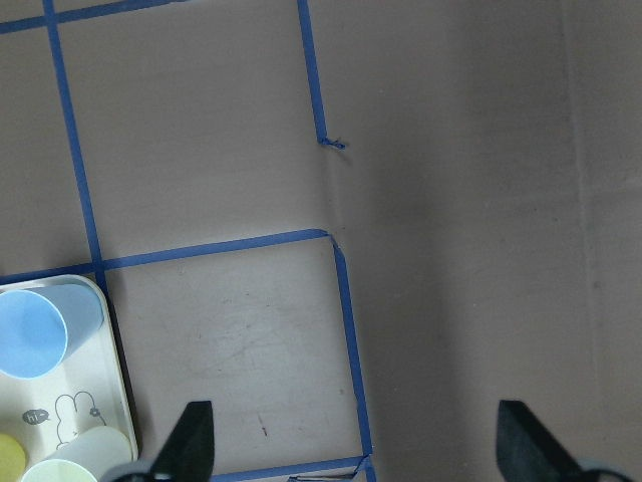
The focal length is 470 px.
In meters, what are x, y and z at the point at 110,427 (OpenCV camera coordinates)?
(-0.220, 0.191, 0.480)

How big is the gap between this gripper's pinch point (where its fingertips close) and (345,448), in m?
0.353

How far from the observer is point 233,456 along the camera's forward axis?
18.98 inches

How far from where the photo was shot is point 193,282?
18.30 inches

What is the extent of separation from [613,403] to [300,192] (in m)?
0.379

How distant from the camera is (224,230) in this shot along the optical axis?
1.504 ft

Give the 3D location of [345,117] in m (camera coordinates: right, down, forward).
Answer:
(0.021, -0.119, 0.444)

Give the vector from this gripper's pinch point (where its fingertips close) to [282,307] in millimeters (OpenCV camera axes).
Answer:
(-54, 7, 304)

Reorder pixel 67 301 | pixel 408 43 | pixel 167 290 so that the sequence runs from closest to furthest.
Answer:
pixel 67 301 → pixel 408 43 → pixel 167 290

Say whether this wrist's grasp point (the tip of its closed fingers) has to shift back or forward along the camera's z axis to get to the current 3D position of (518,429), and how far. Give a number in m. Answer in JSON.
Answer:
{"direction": "back", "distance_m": 0.031}

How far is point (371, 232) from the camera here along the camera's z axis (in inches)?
17.90

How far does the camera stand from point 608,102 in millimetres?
438

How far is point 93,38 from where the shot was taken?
17.42 inches

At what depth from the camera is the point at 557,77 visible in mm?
436

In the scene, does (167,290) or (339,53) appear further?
(167,290)

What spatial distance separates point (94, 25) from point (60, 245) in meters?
0.216

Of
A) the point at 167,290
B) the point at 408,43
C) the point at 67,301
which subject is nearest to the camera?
the point at 67,301

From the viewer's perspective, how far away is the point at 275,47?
0.439 m

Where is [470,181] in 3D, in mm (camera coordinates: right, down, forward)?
(142, -59, 448)

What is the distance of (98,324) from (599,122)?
0.518 metres

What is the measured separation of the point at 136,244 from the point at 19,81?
19.2 cm

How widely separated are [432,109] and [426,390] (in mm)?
276

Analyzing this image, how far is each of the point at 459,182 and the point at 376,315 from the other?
0.153 meters

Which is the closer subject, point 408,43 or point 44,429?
point 408,43

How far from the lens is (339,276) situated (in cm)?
46.0

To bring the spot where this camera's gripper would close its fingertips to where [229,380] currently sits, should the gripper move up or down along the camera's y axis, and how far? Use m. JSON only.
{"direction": "down", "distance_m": 0.082}

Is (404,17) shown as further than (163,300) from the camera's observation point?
No
